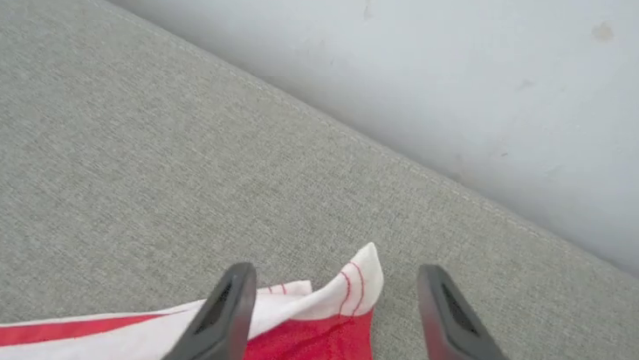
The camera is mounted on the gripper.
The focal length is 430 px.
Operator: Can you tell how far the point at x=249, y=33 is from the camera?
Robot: around 13.5 in
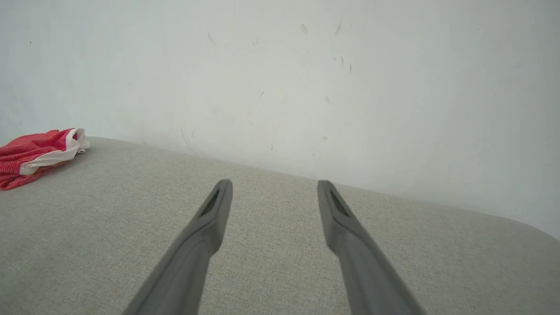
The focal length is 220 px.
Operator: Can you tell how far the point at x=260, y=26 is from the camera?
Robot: around 17.2 in
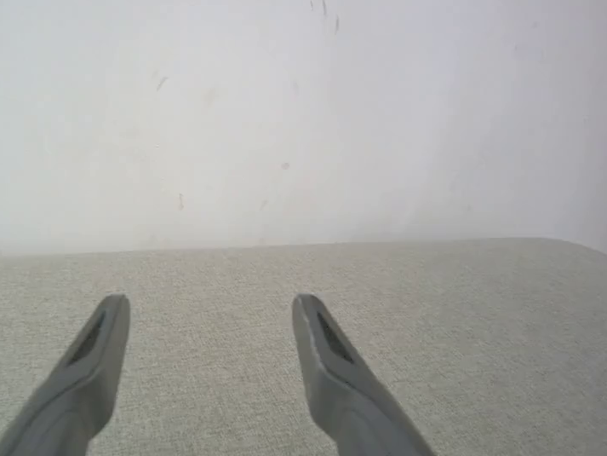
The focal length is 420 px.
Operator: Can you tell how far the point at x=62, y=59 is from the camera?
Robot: around 14.2 in
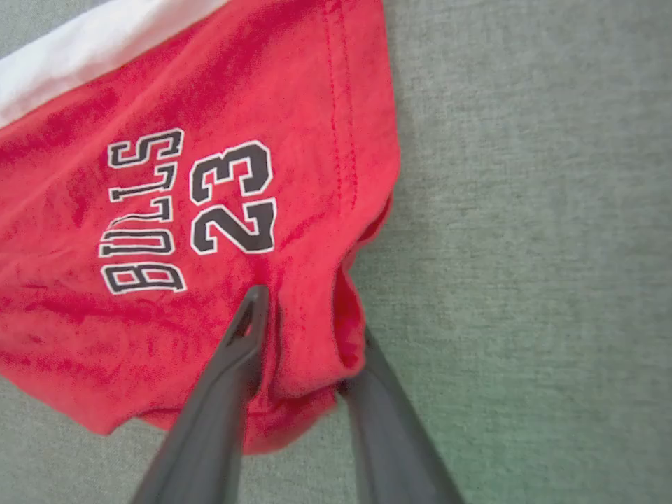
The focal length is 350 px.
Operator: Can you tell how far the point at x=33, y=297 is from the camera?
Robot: around 4.7 in
